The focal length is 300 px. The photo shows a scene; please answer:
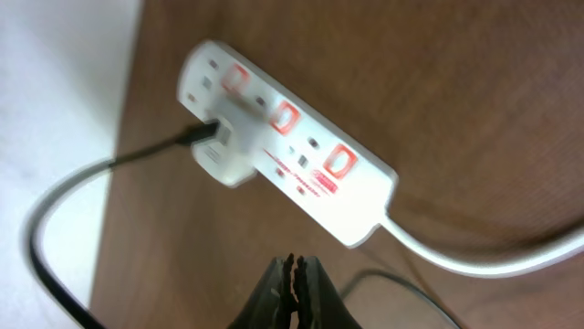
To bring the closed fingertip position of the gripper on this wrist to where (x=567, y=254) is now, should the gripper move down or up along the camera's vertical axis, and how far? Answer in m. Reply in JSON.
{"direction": "down", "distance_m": 0.021}

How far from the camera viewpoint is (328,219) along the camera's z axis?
23.3 centimetres

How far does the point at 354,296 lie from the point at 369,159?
0.456 feet

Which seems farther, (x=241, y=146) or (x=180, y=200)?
(x=180, y=200)

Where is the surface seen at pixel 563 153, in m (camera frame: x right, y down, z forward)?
(0.158, -0.006, 0.169)

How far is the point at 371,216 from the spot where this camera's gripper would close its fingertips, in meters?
0.136

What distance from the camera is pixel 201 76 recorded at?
256 millimetres

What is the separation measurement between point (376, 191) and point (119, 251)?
45.9 centimetres

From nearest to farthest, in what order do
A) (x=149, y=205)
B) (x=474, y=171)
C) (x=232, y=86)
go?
(x=474, y=171) < (x=232, y=86) < (x=149, y=205)

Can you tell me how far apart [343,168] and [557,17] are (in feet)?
0.469

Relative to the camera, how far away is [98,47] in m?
0.299

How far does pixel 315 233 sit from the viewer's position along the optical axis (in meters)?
0.275

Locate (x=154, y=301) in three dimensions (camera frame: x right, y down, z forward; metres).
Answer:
(-0.217, 0.221, 0.474)

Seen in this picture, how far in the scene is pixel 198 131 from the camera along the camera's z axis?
0.205 m

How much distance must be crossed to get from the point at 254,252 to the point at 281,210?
0.070 meters

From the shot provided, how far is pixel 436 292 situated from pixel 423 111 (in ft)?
0.467

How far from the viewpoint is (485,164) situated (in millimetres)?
190

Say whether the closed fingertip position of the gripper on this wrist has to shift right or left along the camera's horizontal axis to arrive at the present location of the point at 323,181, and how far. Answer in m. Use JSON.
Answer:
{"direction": "right", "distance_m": 0.026}

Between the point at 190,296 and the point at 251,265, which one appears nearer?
the point at 251,265

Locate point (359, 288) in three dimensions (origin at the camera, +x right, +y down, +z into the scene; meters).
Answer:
(0.063, 0.113, 0.267)

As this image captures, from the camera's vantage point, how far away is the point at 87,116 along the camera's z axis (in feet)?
1.119

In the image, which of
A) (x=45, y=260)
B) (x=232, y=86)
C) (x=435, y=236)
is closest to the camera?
(x=435, y=236)

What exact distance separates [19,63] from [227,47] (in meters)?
0.183

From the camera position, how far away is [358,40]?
209 millimetres

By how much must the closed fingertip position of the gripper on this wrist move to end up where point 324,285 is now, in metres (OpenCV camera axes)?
(0.009, -0.005, -0.022)

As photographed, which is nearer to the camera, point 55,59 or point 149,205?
point 55,59

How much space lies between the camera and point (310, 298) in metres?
0.066
